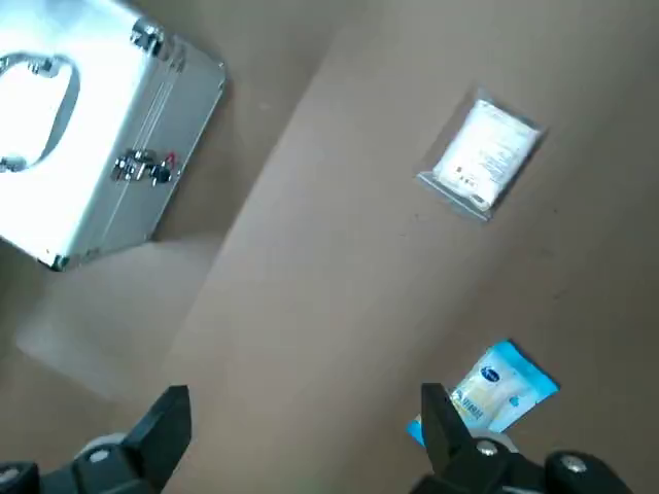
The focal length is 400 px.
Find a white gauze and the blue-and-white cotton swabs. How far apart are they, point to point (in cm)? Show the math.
White gauze: at (482, 156), depth: about 42.9 cm
Blue-and-white cotton swabs: at (492, 393), depth: about 49.5 cm
Offset across the image: about 28.3 cm
Depth offset = 49.5 - 42.9 = 6.6 cm
Distance = sqrt(offset across the image^2 + depth offset^2) = sqrt(28.3^2 + 6.6^2) = 29.1 cm
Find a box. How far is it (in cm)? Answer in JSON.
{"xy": [93, 154], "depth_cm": 35.0}
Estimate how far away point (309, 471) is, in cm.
56.8
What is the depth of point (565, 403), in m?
0.493
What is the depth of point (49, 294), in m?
0.570
